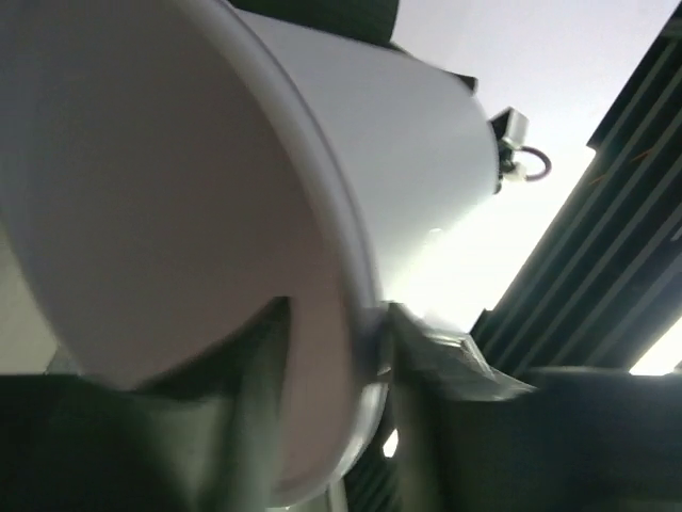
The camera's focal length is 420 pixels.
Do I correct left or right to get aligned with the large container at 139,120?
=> left
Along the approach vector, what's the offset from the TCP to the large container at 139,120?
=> ~6.7 cm
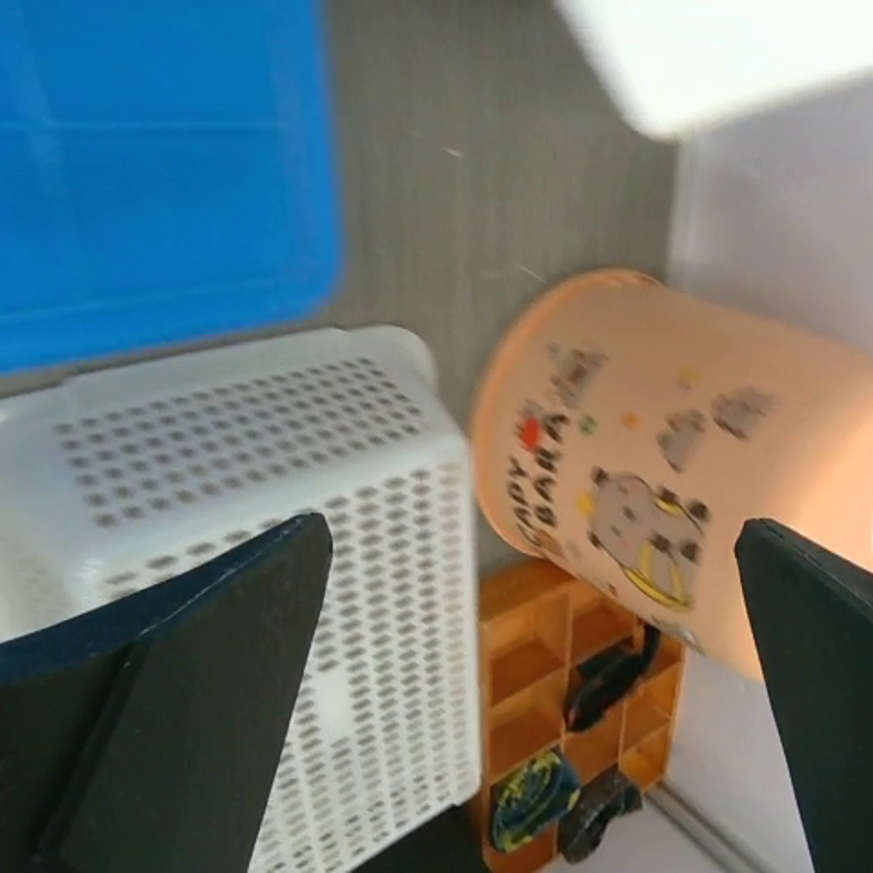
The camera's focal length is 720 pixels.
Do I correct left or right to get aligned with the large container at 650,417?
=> right
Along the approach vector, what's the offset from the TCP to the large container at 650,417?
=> ~18.9 cm
